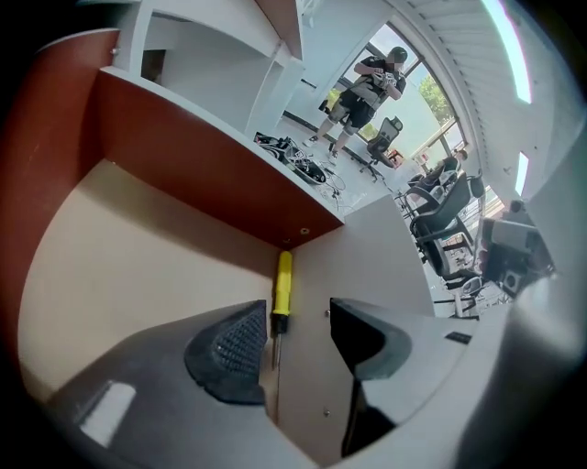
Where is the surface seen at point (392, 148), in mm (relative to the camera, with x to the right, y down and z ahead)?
(2255, -1995, 2570)

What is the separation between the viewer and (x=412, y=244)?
0.089m

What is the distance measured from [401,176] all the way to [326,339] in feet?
12.995

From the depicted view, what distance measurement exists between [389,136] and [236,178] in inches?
125.80

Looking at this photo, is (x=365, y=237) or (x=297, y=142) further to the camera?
(x=297, y=142)

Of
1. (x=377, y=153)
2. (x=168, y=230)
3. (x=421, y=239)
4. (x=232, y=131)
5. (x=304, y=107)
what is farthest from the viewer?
(x=377, y=153)

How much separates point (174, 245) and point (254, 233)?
9.1cm

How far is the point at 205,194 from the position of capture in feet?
0.389

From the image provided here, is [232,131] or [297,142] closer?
[232,131]

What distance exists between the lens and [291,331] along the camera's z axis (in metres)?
0.135

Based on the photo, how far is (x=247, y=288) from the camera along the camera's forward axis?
0.143 meters

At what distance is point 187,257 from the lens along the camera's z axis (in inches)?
4.39

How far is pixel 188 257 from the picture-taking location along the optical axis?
11.2cm

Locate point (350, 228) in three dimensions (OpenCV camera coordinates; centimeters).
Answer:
(5.8, -0.5, 14.0)

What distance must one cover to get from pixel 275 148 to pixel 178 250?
1.044 meters

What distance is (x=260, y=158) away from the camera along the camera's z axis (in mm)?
91

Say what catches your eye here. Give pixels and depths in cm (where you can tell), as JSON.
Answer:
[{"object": "drawer floor", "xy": [138, 265]}, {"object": "thin metal shaft", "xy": [277, 350], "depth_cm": 12.7}]

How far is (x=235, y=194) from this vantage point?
12.0 cm
